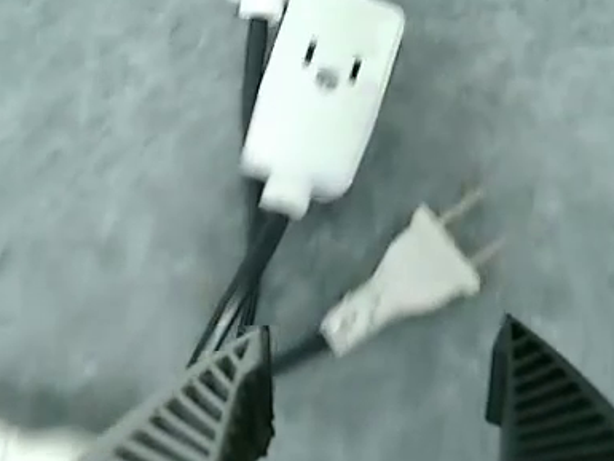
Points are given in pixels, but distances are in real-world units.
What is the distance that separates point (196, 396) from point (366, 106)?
0.080m

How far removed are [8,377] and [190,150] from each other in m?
0.081

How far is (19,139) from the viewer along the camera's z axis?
0.713 feet

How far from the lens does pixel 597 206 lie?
0.195 m

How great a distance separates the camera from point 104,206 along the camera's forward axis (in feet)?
0.696

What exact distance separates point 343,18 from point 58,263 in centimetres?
10.9

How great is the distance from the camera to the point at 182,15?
219 millimetres

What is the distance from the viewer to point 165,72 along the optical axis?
8.52 inches

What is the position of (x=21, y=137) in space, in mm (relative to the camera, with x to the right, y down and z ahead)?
(-84, -27, 217)

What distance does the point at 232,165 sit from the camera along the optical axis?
8.31 inches

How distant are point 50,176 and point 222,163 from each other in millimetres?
51

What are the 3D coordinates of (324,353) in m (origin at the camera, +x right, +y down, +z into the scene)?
(0.005, 0.032, 0.189)

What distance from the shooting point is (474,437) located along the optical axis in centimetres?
18.3

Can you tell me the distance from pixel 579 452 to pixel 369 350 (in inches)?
3.87

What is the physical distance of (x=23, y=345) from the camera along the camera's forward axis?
20.8 centimetres

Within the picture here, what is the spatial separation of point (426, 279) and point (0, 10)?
0.495ft

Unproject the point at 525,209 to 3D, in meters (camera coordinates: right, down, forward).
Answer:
(0.060, -0.006, 0.196)

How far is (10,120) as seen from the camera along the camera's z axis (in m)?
0.218
